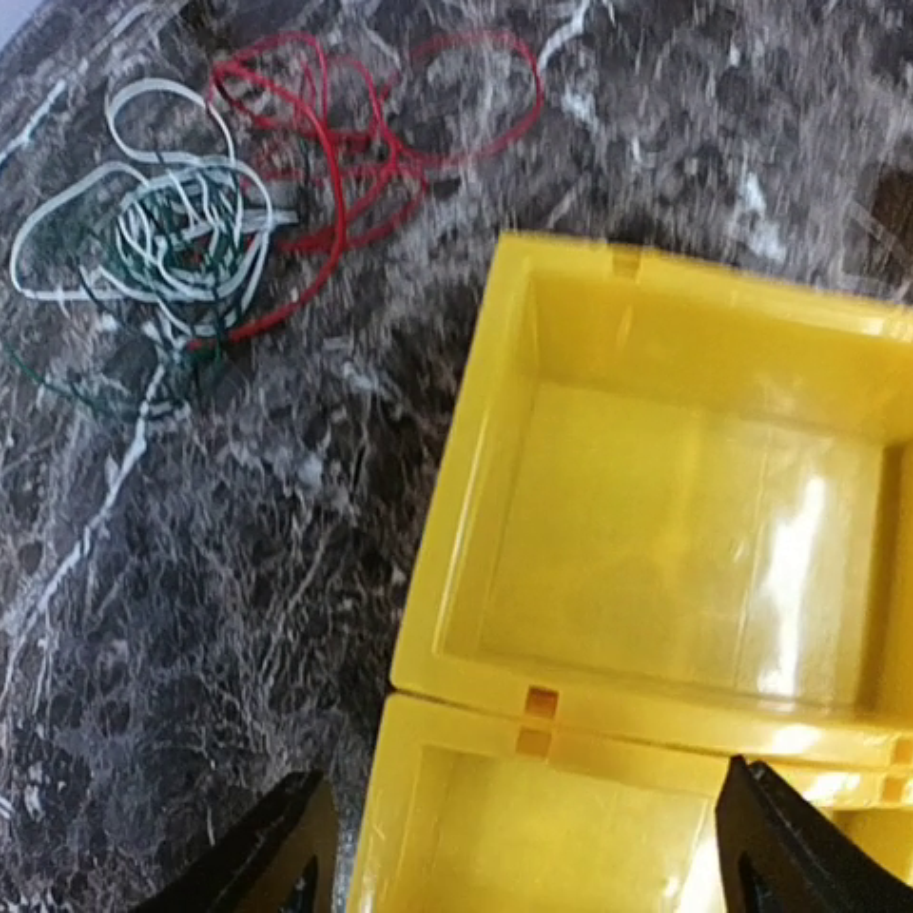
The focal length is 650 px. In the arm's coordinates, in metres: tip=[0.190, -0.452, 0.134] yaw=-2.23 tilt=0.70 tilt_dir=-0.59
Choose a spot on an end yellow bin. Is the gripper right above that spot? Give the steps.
End yellow bin: at (708, 533)
Spot straight below the gripper: (538, 759)
Offset right in the image: about 0.057 m
Offset up in the image: about 0.062 m
Image right, in the arm's axes = (cos(yaw), sin(yaw)) = (cos(-2.23), sin(-2.23)) = (-0.612, -0.790)
Image up, in the arm's axes = (-sin(yaw), cos(yaw)) = (0.790, -0.612)
Move = offset right * image right + offset up * image up = 0.057 * (-0.612, -0.790) + 0.062 * (0.790, -0.612) = (0.014, -0.083) m
Goal = tip + move = (0.190, -0.452) + (0.014, -0.083) = (0.204, -0.535) m
Distance to move = sqrt(0.014^2 + (-0.083)^2) = 0.084 m
Lined up (within 0.02 m)? 0.084 >= 0.02, so no
